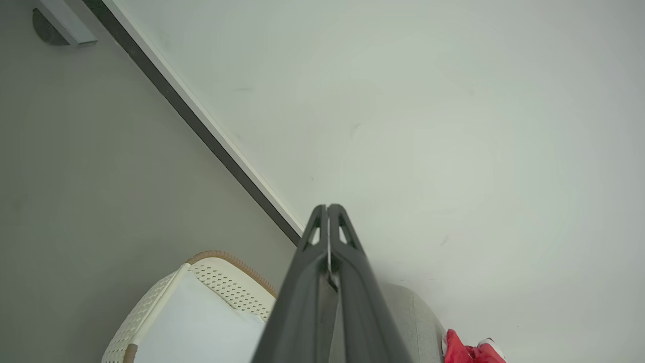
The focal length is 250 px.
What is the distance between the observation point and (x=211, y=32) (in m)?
0.509

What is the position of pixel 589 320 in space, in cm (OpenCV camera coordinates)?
(92.4, 44.7, 79.3)

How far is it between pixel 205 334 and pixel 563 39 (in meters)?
0.831

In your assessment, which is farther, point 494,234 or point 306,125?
point 494,234

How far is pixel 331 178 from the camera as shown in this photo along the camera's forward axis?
66.5 cm

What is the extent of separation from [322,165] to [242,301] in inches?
14.51

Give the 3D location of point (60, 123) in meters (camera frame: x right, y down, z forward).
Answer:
(-0.458, -0.119, 0.406)

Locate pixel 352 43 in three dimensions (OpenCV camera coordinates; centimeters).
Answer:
(5.9, -29.1, 47.7)

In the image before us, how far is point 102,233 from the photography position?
0.405 metres

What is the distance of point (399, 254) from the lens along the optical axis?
0.781m

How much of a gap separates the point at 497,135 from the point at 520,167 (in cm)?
10.5

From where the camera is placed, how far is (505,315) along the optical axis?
0.852 m

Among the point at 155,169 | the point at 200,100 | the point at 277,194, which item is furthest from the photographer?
the point at 277,194

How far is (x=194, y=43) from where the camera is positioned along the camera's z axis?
20.79 inches

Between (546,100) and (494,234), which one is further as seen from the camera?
(494,234)

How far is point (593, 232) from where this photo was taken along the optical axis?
607mm

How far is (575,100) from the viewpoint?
0.458m

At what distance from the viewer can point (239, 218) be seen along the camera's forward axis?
0.677 meters

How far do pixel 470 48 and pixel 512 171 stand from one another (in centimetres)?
29.8

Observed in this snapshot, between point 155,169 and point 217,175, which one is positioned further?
point 217,175

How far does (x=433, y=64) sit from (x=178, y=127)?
0.602 meters

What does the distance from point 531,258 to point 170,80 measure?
1.074 m

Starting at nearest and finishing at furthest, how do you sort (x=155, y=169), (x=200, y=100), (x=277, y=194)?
1. (x=155, y=169)
2. (x=200, y=100)
3. (x=277, y=194)
